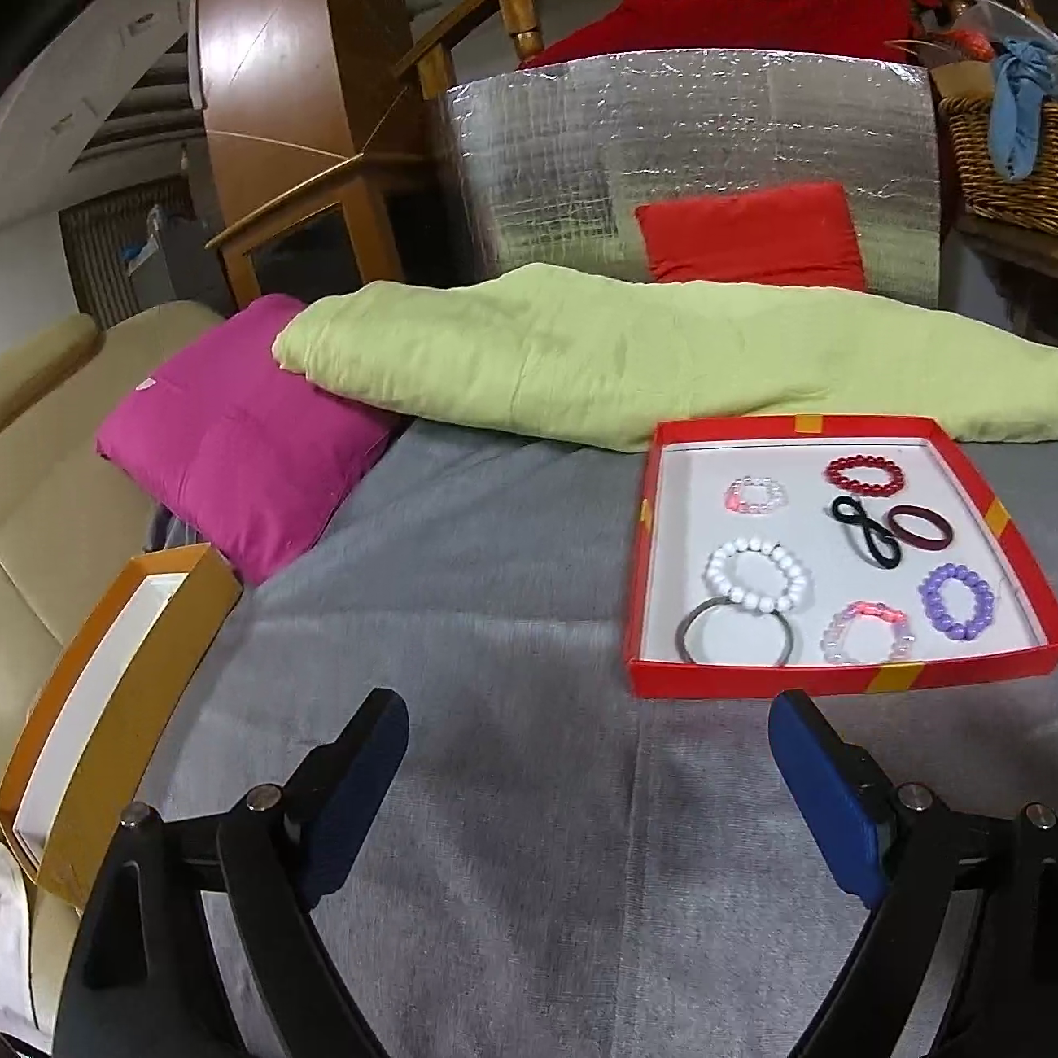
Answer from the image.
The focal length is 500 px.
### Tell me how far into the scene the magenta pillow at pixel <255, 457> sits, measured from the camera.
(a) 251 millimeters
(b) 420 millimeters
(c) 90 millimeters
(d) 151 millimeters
b

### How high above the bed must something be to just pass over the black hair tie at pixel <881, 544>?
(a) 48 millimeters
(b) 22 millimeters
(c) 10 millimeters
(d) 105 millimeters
b

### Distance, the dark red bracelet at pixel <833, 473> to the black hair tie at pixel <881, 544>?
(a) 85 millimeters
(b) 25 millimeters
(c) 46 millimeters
a

